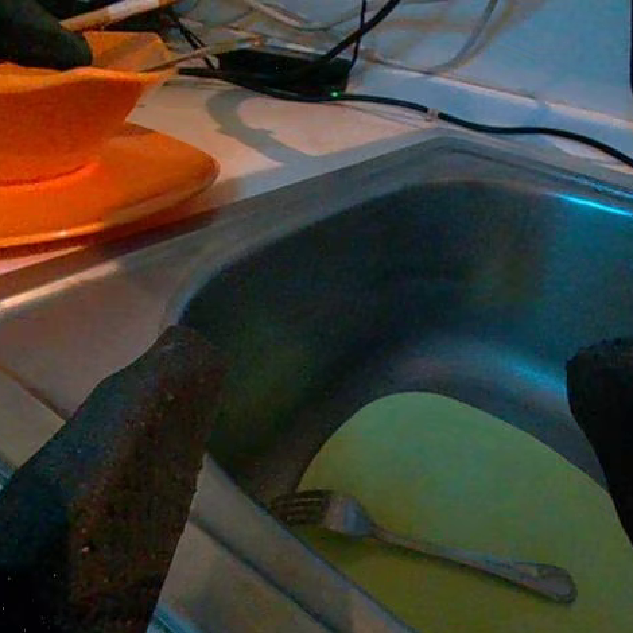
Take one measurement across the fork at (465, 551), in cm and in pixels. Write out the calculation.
Actual size ≈ 17.1 cm
Endpoints: (281, 498), (574, 583)
Size in the image = √((574 - 281)² + (583 - 498)²) = 305 px
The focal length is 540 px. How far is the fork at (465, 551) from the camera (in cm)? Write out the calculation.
Distance from the camera = focal length · actual size / size in the image = 540 · 17.1 / 305 = 30.3 cm
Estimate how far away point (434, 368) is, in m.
0.443
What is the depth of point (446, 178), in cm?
39.8
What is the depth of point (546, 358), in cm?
44.0
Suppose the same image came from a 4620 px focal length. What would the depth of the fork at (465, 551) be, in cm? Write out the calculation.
Distance from the camera = focal length · actual size / size in the image = 4620 · 17.1 / 305 = 259.0 cm
